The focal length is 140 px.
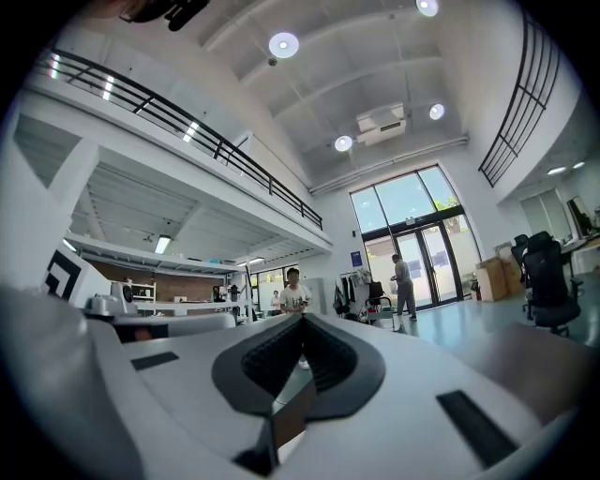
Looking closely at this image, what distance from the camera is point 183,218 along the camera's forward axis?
2.203m

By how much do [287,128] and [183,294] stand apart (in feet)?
25.674

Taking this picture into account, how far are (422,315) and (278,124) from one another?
7042 millimetres

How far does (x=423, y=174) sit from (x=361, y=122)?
3021 mm

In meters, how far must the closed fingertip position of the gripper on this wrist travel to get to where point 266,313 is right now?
6.753

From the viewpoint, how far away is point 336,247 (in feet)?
15.838

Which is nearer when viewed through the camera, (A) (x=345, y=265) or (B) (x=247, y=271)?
(B) (x=247, y=271)

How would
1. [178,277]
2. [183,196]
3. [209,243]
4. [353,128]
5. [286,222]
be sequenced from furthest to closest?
[178,277] > [353,128] > [209,243] > [286,222] > [183,196]

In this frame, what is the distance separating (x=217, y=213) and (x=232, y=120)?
275.8cm

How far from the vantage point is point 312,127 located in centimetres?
393.7

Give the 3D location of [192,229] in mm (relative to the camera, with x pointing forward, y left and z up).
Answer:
(2619, 2420, 304)

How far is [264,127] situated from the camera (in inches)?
139.28

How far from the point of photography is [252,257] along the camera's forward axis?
4.675 m

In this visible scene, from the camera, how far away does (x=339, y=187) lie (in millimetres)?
5351

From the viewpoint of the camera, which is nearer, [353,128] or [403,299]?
[403,299]

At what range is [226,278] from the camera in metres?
2.083

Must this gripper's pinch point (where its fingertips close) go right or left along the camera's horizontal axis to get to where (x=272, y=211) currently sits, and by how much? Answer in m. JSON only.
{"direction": "left", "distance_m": 0.565}

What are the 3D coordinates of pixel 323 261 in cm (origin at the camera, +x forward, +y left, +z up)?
(492.0, -71.1, -63.4)

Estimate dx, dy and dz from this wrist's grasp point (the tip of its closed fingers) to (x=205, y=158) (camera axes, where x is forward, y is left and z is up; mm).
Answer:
(1342, 1252, 1138)

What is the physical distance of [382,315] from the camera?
2474mm

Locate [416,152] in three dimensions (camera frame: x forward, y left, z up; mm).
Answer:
(3641, -3935, 3168)

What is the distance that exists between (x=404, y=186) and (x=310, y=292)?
505.4 centimetres

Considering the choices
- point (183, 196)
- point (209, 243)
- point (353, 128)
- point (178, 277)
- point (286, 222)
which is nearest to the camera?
point (183, 196)

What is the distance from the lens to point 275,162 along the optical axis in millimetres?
3823

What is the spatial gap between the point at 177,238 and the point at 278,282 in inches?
169.94

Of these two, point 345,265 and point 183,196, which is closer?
point 183,196

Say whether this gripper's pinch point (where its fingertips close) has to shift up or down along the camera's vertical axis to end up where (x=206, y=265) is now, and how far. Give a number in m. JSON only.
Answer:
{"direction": "down", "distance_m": 0.200}
